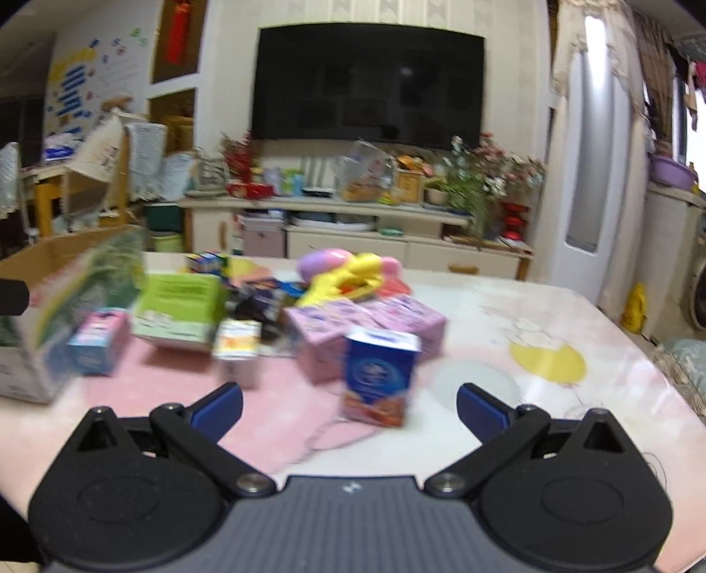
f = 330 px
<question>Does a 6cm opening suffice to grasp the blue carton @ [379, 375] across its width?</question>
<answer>yes</answer>
